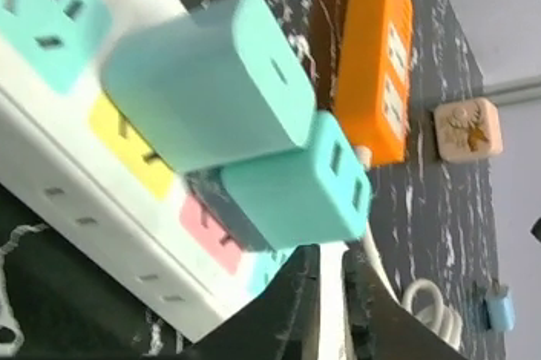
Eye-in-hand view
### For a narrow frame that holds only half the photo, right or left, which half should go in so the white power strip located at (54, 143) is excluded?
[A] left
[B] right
B

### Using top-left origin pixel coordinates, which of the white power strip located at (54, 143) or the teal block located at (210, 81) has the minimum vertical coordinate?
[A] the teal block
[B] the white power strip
A

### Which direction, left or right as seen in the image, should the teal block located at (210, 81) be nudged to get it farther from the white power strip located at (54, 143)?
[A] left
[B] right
B

